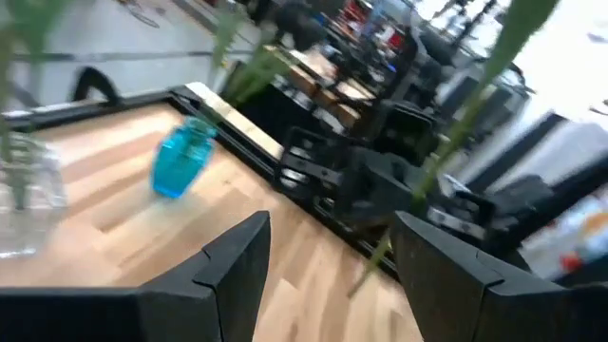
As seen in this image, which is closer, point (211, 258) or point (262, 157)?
point (211, 258)

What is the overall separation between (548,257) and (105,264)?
3015 millimetres

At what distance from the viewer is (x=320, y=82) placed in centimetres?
164.9

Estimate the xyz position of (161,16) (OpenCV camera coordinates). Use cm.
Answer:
(-158.7, -172.9, 335.9)

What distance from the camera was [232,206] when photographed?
55.1 cm

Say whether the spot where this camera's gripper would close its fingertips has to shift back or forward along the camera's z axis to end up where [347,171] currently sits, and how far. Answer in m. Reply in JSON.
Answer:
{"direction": "forward", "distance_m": 0.129}

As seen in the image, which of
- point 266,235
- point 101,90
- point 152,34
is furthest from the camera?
point 152,34

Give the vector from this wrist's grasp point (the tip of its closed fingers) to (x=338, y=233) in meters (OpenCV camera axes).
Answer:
(0.062, 0.113, 0.568)

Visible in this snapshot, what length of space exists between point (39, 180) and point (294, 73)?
1.430 metres

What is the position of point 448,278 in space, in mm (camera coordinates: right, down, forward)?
(33, 24, 71)

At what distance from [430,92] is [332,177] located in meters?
0.233

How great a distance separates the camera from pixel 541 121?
360.9 centimetres

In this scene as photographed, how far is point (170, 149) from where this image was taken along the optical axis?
43.7cm

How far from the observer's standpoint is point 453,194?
260 mm

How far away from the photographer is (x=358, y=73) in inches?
65.92

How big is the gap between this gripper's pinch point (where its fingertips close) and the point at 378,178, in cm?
11.5

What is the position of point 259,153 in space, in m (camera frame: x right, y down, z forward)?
(-0.106, -0.046, 0.708)

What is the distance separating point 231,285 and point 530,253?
3271 millimetres

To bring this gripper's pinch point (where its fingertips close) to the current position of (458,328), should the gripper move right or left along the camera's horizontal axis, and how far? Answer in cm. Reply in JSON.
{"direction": "right", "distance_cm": 2.4}

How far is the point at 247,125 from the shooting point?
2.665 feet

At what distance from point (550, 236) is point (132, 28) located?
13.428 feet

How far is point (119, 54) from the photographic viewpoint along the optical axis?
234.0 centimetres

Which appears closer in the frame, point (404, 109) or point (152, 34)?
point (404, 109)

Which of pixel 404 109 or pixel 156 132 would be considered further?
pixel 156 132

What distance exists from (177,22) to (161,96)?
346.8 cm

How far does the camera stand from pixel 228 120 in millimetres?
750

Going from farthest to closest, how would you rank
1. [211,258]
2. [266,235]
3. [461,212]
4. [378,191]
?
[461,212] → [378,191] → [266,235] → [211,258]
